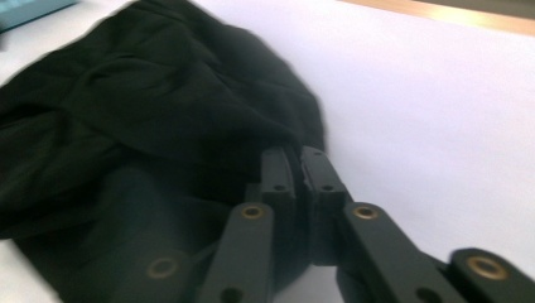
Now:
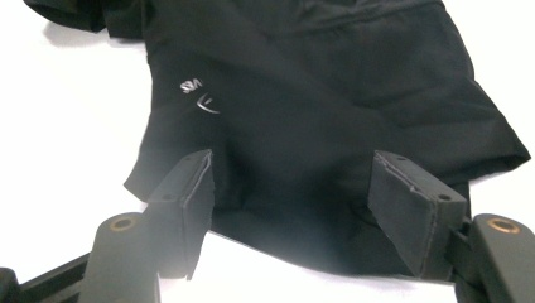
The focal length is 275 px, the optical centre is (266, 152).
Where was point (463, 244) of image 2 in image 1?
on the gripper
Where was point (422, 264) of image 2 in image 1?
on the gripper
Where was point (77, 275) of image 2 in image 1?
on the gripper
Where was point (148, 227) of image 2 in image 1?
on the gripper
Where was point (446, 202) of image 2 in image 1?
on the gripper
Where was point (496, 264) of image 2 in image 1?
on the gripper
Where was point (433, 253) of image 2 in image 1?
on the gripper
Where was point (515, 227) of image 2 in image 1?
on the gripper
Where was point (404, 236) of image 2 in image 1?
on the gripper
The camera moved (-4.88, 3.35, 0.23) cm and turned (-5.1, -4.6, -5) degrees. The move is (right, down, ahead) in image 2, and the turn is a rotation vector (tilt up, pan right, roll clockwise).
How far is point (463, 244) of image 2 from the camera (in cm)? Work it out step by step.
In image 1: it moves with the camera, so can't triangulate
Estimated depth ~ 6.2 cm
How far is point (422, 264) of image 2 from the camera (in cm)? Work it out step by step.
In image 1: it moves with the camera, so can't triangulate
Estimated depth ~ 6.7 cm
